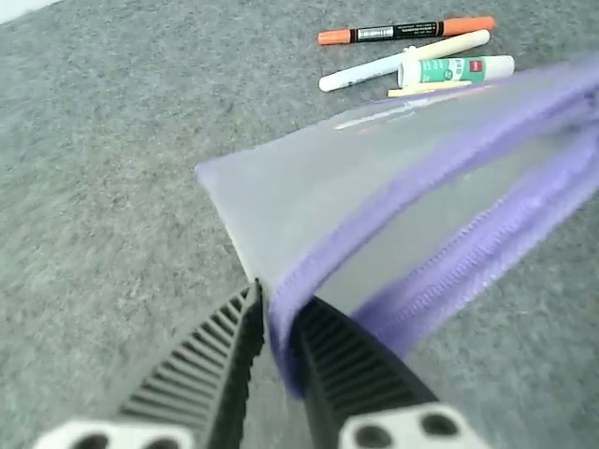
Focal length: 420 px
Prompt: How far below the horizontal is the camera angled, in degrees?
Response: 67 deg

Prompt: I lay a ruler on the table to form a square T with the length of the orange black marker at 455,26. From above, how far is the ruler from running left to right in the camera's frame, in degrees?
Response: 89 deg

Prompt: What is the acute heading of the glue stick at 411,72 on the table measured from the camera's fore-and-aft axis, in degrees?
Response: 85 deg

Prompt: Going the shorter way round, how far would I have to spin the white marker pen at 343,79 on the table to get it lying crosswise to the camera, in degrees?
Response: 19 deg

